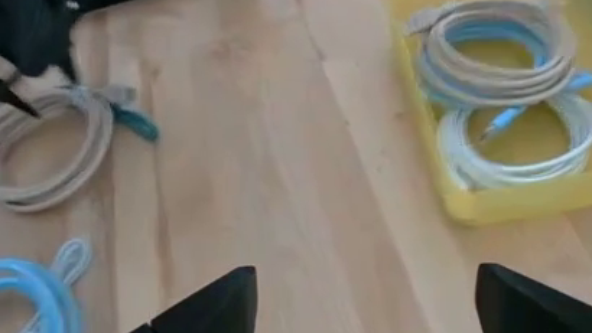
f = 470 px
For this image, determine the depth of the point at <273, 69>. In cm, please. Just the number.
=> 53.5
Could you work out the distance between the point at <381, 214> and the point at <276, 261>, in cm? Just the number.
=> 10.1
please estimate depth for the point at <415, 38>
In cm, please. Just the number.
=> 50.4
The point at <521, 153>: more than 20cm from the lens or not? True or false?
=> True.
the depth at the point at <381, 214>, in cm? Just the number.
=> 40.7
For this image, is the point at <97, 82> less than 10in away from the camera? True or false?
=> False.
